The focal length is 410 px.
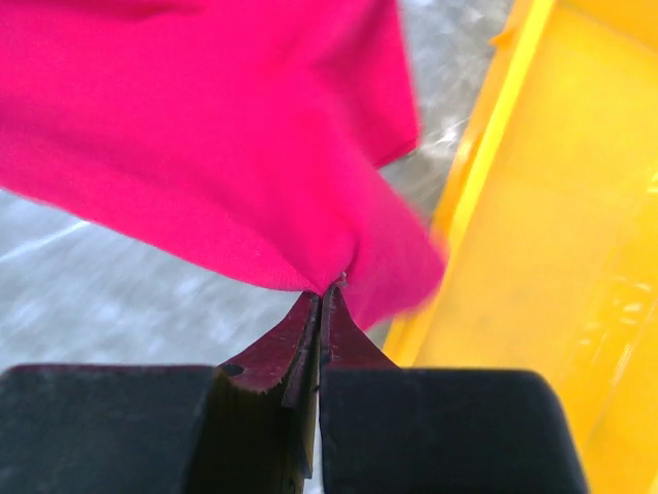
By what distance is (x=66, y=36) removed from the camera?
0.237m

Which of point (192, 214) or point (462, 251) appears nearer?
point (192, 214)

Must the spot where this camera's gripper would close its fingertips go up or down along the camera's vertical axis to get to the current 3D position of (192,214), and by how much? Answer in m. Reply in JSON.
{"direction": "up", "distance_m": 0.038}

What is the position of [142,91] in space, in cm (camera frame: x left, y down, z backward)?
(12.0, -9.5, -24.8)

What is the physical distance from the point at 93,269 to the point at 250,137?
142 mm

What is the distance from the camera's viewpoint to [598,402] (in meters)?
0.360

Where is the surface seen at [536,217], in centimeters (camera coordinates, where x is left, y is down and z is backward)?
(-15.7, -2.1, -31.7)

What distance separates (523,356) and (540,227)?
0.110 m

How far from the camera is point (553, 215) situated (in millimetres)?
318

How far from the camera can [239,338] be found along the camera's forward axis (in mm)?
300

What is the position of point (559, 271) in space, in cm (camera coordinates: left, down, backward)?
(-18.3, 2.2, -33.0)

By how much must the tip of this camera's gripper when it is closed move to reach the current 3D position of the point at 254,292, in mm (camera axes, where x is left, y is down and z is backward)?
(55, 16, -146)

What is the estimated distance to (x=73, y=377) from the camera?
0.111 feet

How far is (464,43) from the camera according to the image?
0.925 ft

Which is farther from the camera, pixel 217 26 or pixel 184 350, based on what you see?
pixel 184 350

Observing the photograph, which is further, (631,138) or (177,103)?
(631,138)

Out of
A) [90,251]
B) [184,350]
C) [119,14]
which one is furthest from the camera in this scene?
[184,350]

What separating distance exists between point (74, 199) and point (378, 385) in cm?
28.6

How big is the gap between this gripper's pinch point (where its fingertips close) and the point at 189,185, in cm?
15.2

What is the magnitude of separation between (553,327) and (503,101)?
20.7 centimetres

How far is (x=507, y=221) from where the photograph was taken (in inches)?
12.36

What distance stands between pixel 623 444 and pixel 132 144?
441 mm

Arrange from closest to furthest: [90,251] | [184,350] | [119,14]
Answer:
[119,14]
[90,251]
[184,350]

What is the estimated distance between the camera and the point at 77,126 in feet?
0.798

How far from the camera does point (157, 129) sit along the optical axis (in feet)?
0.826

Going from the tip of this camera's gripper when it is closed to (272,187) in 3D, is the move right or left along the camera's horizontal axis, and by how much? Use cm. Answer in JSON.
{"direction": "left", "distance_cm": 3.5}

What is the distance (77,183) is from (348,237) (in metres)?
0.186
